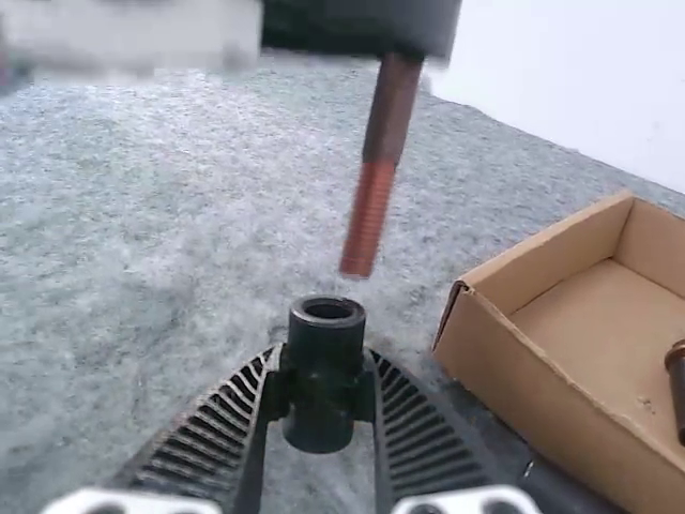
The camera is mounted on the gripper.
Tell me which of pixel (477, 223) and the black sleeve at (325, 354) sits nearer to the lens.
the black sleeve at (325, 354)

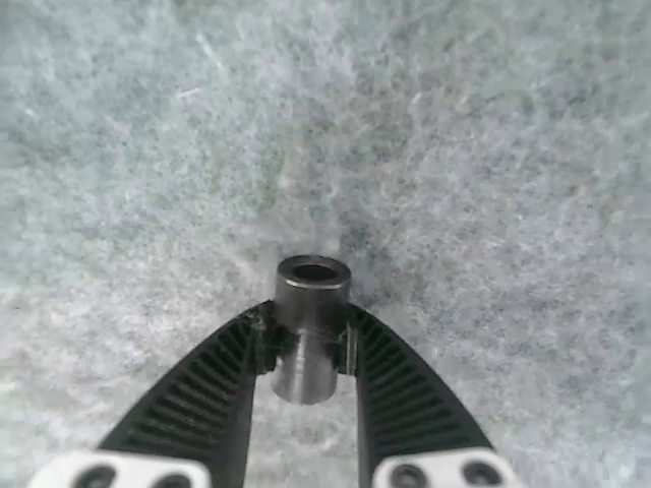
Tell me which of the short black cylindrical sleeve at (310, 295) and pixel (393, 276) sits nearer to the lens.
the short black cylindrical sleeve at (310, 295)

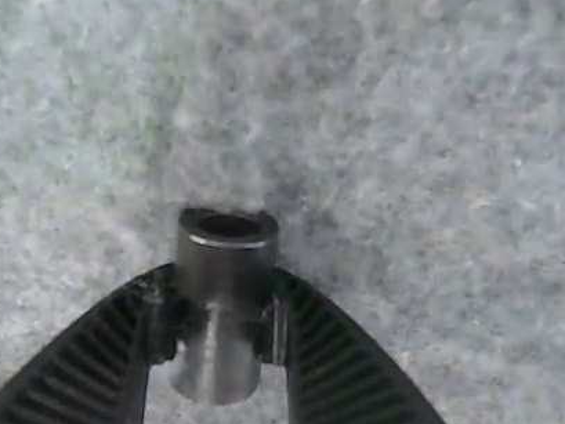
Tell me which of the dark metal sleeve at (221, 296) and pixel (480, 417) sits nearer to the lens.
the dark metal sleeve at (221, 296)

